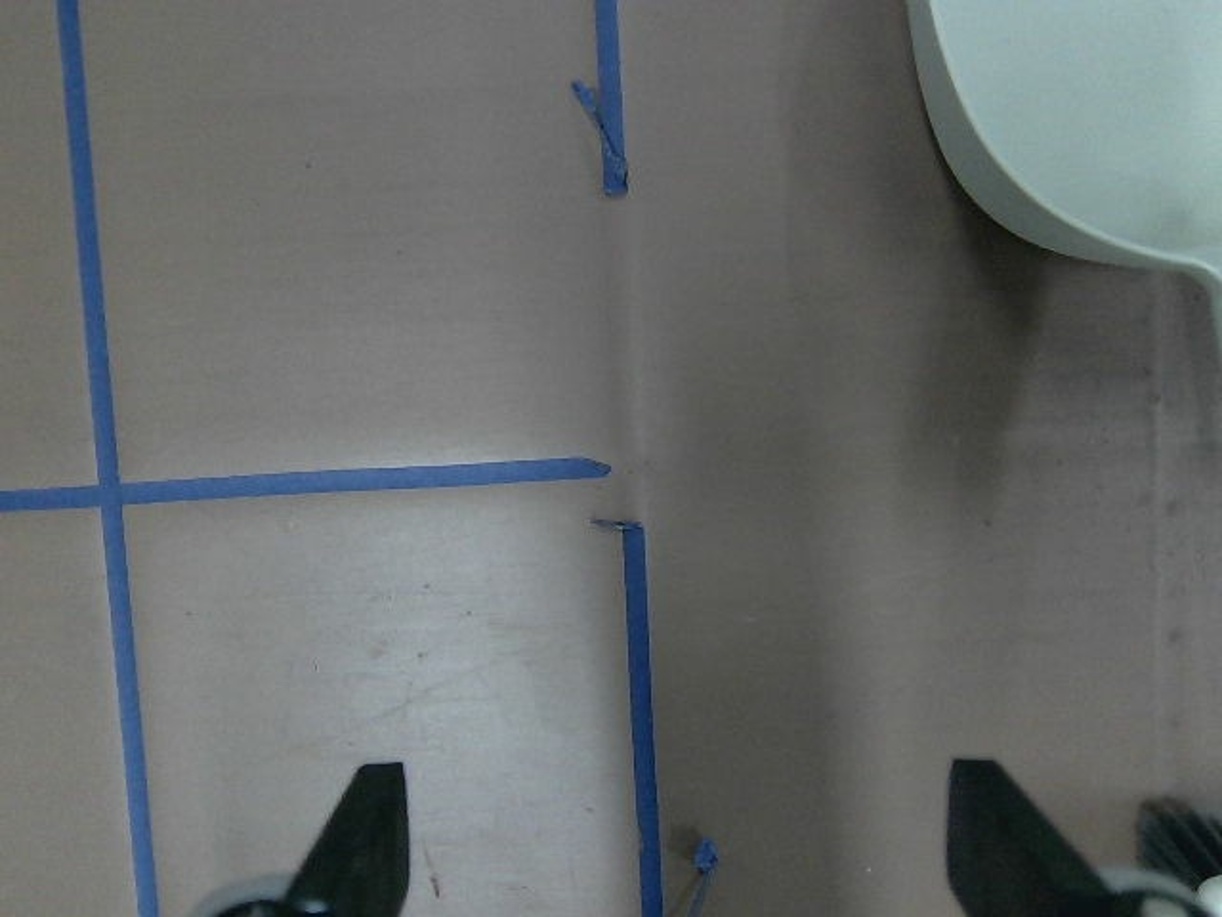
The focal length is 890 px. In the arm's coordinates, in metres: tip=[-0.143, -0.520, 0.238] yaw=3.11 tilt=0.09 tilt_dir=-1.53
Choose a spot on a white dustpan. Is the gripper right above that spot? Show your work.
White dustpan: at (1075, 109)
Where the gripper would land: (651, 576)
Offset right in the image ≈ 0.192 m
Offset up in the image ≈ 0.205 m
Image right, in the arm's axes = (cos(yaw), sin(yaw)) = (cos(3.11), sin(3.11)) = (-1.000, 0.032)
Image up, in the arm's axes = (-sin(yaw), cos(yaw)) = (-0.032, -1.000)
Move = offset right × image right + offset up × image up = 0.192 × (-1.000, 0.032) + 0.205 × (-0.032, -1.000) = (-0.199, -0.199) m
Goal = tip + move = (-0.143, -0.520) + (-0.199, -0.199) = (-0.342, -0.719) m
Length of the move = √((-0.199)² + (-0.199)²) = 0.281 m
Lined up (within 0.02 m)? 0.281 ≥ 0.02, so no
